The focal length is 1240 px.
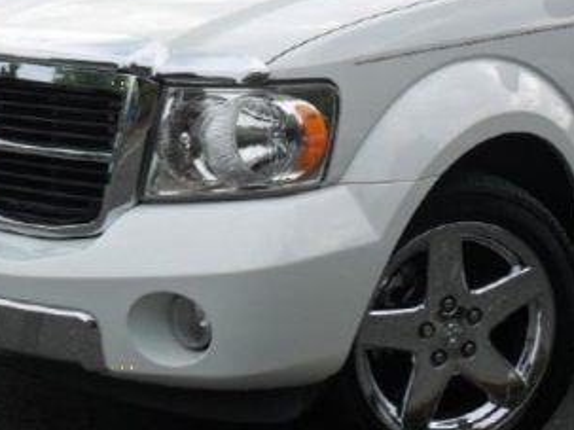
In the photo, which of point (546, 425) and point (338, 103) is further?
point (546, 425)

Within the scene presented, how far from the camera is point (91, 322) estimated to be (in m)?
2.79

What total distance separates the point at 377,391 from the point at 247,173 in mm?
694

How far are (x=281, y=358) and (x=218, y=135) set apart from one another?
520mm

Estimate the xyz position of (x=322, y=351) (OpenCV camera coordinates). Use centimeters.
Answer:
(8, 31, 283)

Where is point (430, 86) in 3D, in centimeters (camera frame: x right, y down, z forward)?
(36, -32, 308)

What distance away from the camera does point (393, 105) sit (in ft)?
9.85

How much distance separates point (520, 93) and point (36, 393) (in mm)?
1766

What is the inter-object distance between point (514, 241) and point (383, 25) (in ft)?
2.28

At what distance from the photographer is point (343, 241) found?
9.22 ft

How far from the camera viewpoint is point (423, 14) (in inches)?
123

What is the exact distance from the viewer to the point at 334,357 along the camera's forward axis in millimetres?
2862

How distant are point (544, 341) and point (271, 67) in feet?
3.77

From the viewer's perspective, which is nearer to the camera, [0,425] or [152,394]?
[152,394]

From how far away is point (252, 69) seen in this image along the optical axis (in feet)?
9.15

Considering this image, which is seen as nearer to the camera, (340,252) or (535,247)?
(340,252)

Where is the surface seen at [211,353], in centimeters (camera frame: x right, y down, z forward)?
(-17, 30, 276)

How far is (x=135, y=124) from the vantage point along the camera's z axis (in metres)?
2.82

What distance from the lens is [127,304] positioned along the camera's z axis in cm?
277

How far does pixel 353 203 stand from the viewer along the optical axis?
9.37 feet

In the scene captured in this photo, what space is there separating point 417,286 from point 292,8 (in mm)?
776
